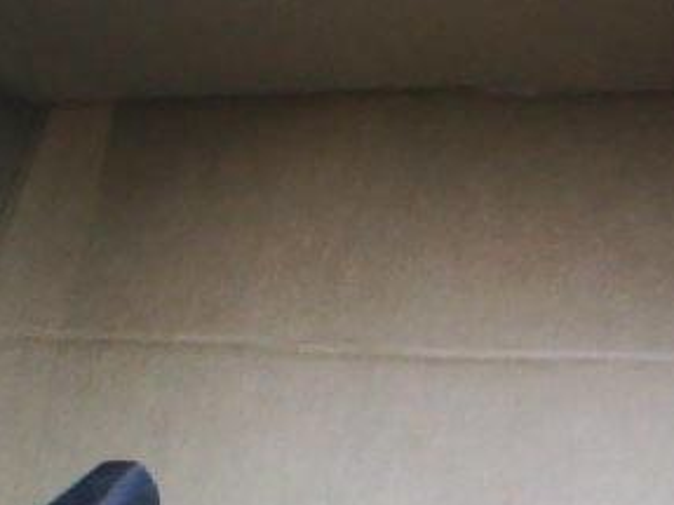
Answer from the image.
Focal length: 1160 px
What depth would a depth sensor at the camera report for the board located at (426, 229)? 39.4 cm
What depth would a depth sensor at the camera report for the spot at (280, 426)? 37.2 cm
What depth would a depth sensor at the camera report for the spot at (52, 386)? 40.4 cm
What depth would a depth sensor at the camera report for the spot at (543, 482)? 34.1 cm
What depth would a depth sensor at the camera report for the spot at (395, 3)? 37.2 cm
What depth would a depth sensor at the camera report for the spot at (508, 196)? 39.0 cm
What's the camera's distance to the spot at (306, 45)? 40.2 cm
